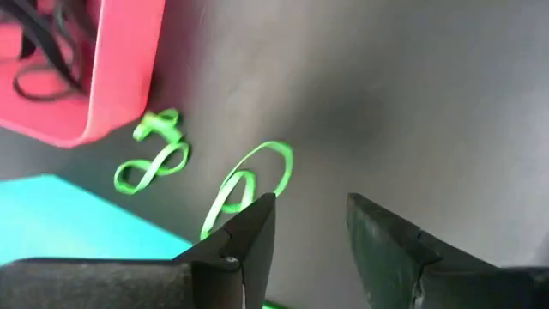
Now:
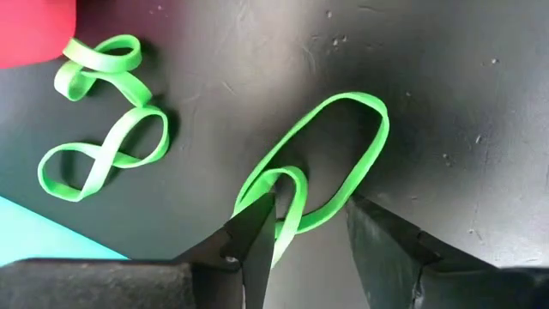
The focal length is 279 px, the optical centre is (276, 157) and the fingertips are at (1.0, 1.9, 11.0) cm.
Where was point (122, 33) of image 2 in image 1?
[169, 109]
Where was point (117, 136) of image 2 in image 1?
[160, 158]
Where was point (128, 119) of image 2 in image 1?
[166, 149]
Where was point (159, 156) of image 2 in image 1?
[180, 168]
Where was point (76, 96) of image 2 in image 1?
[140, 139]
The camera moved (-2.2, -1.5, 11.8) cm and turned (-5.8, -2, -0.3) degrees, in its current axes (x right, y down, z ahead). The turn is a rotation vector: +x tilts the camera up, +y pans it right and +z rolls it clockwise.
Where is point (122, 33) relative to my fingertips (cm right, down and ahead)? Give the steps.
Match in image 1: (169, 109)
Lens distortion: small
With the camera's turn undone = (169, 109) rotated by (5.8, 2, 0.3) degrees = (178, 80)
Shift in x = 178 − 122 = 56 px
Pixels from centre = 178 − 276 = -98 px
Depth = (focal length × move right − pixels from centre × move ahead) ÷ shift = (279 × (-2.2) − (-98) × 11.8) ÷ 56 = (-613.8 − (-1156.4)) ÷ 56 = 542.6 ÷ 56 = 9.7 cm
Right of the camera = (x − centre x) × depth ÷ focal length = (122 − 276) × 9.7 ÷ 279 = -5.4 cm
Down from the camera = (y − centre y) × depth ÷ focal length = (33 − 157) × 9.7 ÷ 279 = -4.3 cm
From the fingertips = (right, down, depth) − fingertips = (-5.4, -4.3, 9.7) − (1.0, 1.9, 11.0) = (-6.4, -6.2, -1.3) cm
Between the fingers? no
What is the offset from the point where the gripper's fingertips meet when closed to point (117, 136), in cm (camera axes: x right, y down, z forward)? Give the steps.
Match in image 1: (160, 158)
Lens distortion: small
With the camera's turn undone = (160, 158) rotated by (5.8, 2, 0.3) degrees = (171, 129)
Shift in x = 171 − 117 = 54 px
Pixels from centre = 171 − 276 = -105 px
Depth = (focal length × move right − pixels from centre × move ahead) ÷ shift = (279 × (-2.2) − (-105) × 11.8) ÷ 54 = (-613.8 − (-1239)) ÷ 54 = 625.2 ÷ 54 = 11.6 cm
Right of the camera = (x − centre x) × depth ÷ focal length = (117 − 276) × 11.6 ÷ 279 = -6.6 cm
Down from the camera = (y − centre y) × depth ÷ focal length = (136 − 157) × 11.6 ÷ 279 = -0.9 cm
From the fingertips = (right, down, depth) − fingertips = (-6.6, -0.9, 11.6) − (1.0, 1.9, 11.0) = (-7.6, -2.8, 0.6) cm
Between the fingers? no
